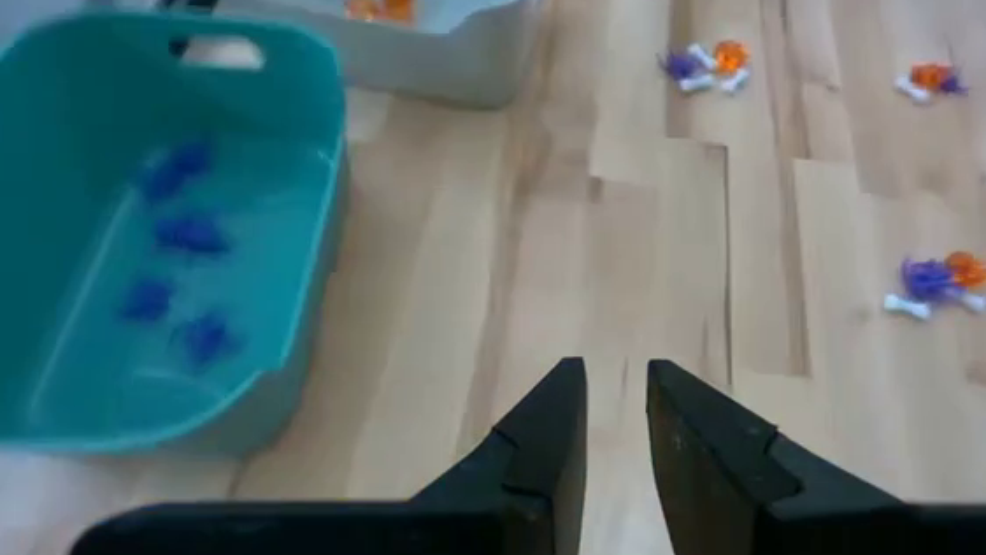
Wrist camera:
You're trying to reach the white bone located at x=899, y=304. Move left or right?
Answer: right
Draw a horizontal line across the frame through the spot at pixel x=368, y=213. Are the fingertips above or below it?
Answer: Below
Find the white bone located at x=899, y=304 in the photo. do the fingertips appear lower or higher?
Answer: Lower
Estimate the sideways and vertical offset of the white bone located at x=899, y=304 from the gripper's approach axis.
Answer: 7.0 inches to the right; 2.6 inches down
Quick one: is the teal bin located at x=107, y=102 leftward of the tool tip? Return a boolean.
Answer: True
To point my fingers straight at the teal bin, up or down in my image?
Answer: up
